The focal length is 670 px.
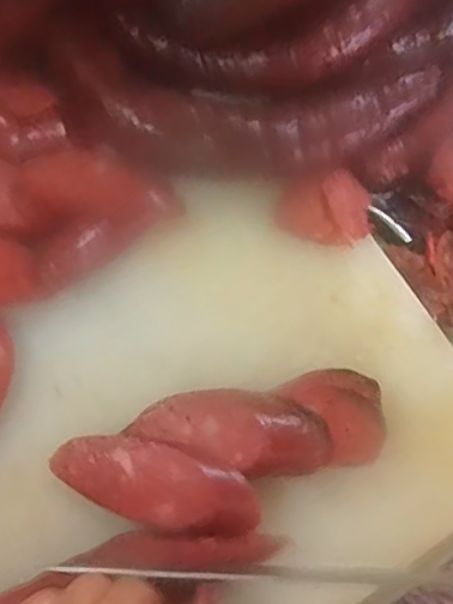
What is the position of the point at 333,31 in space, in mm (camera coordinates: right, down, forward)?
(59, -146, 390)

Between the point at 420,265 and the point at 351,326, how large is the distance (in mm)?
59

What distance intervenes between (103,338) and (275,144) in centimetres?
14.1

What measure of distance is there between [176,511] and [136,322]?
107mm

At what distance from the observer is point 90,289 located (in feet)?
1.218

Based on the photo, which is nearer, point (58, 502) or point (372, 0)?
point (58, 502)

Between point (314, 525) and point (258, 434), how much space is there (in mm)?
76

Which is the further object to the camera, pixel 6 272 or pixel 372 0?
pixel 372 0

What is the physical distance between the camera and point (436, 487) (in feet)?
1.188

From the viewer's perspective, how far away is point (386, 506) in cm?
36.4

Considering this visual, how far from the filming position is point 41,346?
360 millimetres

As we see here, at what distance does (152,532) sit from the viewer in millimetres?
324

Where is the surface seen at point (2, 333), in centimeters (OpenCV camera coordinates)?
(-12.1, 1.8, 35.9)

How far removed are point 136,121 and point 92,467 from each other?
18.8 centimetres

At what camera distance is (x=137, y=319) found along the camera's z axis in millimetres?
373

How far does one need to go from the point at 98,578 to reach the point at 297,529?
127 millimetres

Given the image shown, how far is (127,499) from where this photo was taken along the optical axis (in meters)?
0.327

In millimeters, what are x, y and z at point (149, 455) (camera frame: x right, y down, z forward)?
(-38, 77, 326)

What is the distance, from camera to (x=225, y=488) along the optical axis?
0.323 meters

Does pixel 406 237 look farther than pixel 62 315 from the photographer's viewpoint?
Yes

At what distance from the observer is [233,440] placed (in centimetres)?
33.0
